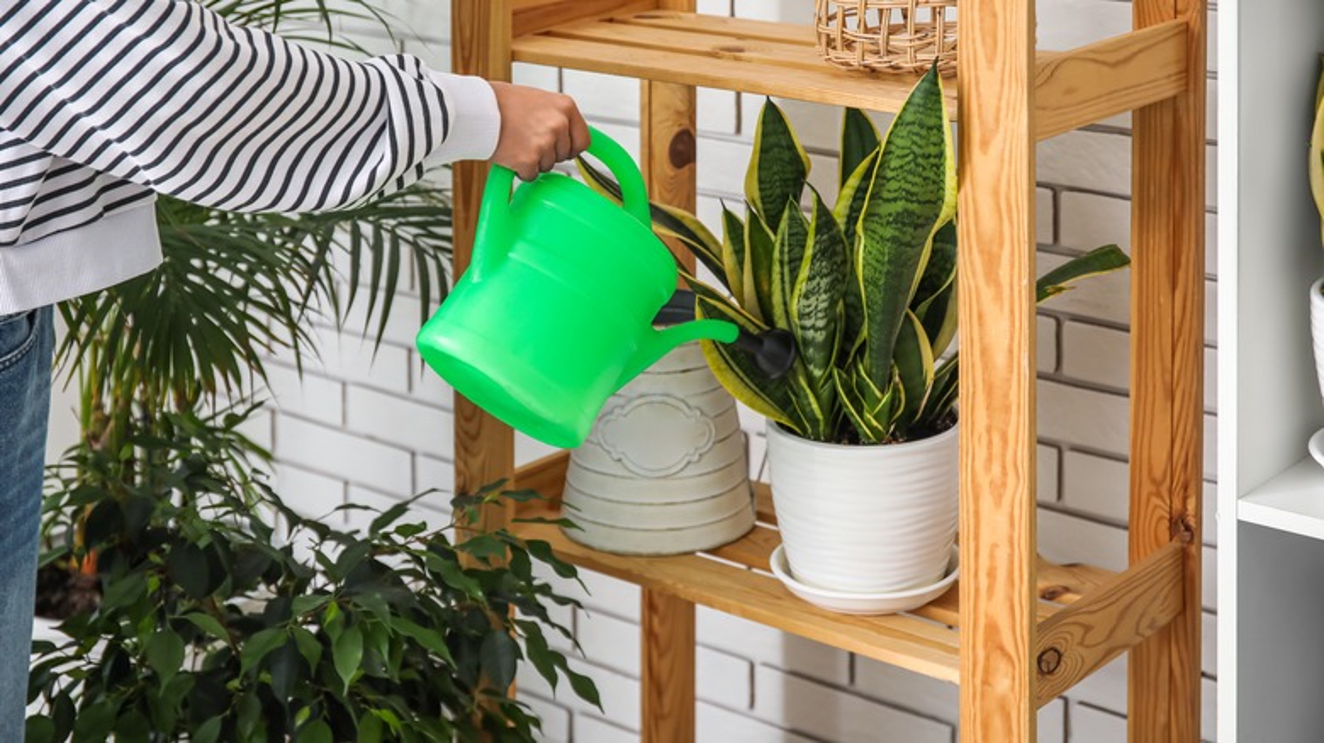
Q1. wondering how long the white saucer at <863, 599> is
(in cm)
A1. Approximately 16 cm.

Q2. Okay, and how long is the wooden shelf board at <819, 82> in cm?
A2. Approximately 57 cm.

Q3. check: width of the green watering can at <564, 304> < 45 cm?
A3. Yes.

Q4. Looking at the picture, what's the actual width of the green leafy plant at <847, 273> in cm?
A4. Approximately 29 cm.

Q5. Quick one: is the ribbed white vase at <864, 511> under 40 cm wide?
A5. Yes.

